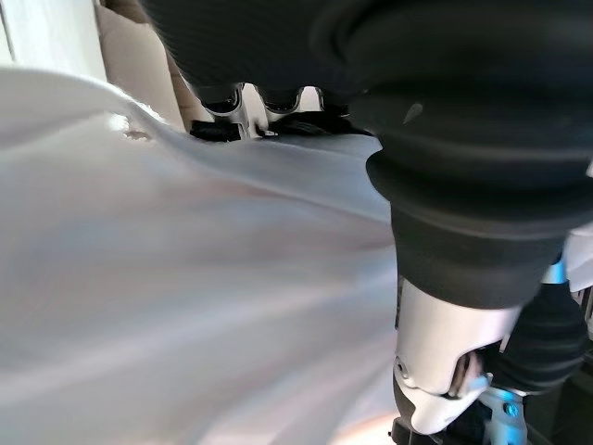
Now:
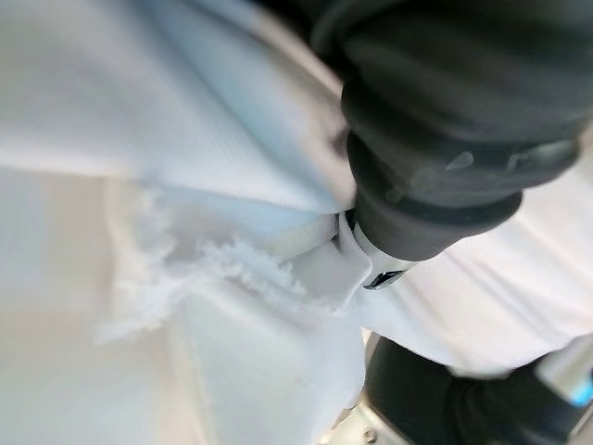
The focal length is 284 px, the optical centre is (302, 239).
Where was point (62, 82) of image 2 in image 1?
out of view
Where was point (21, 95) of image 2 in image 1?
out of view
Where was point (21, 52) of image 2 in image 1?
out of view
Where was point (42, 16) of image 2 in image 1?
out of view
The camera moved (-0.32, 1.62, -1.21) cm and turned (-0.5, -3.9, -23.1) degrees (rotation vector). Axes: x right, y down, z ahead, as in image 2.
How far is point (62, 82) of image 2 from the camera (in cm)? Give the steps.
Match in image 1: out of view, so can't triangulate
Estimated depth ~ 6.5 cm
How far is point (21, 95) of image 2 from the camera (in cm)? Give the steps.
Match in image 1: out of view, so can't triangulate
Estimated depth ~ 6.3 cm
